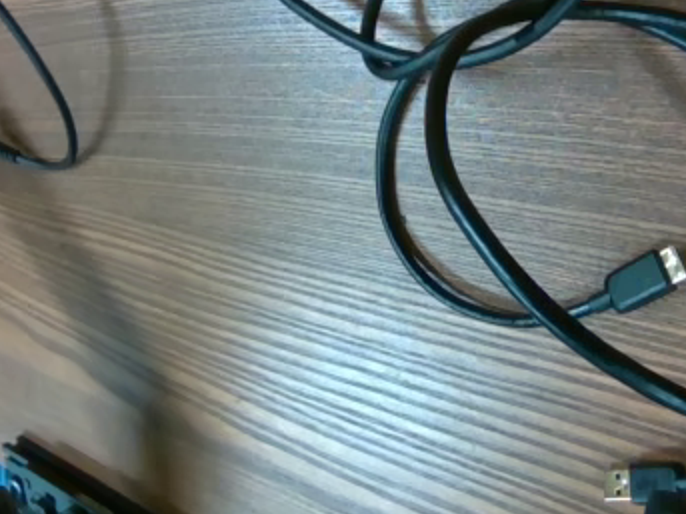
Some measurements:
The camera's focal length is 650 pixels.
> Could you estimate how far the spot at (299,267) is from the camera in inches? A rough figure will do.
13 inches
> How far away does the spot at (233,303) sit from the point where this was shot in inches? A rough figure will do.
14 inches
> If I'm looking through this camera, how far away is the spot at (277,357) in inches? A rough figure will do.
14 inches
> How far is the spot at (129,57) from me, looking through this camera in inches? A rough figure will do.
14 inches
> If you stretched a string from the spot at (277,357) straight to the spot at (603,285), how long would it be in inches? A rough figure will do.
7 inches
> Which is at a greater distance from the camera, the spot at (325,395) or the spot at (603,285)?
The spot at (325,395)
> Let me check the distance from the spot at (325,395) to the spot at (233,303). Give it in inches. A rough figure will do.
3 inches
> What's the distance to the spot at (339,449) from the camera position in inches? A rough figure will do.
13 inches
